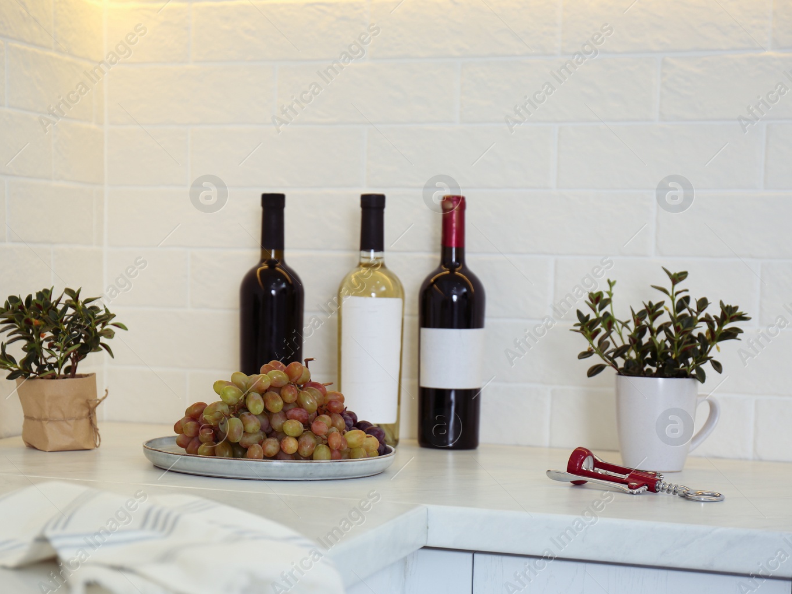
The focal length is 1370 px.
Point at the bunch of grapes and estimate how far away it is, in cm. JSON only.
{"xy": [277, 419], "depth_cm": 146.6}
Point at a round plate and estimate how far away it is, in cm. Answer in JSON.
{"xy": [260, 468], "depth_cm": 144.3}
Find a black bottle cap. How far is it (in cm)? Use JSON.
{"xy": [372, 222], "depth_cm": 165.9}
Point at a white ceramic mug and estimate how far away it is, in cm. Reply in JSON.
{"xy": [660, 421], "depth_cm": 154.1}
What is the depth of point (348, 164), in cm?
180.7
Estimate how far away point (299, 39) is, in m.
1.82
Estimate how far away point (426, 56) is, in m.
1.77
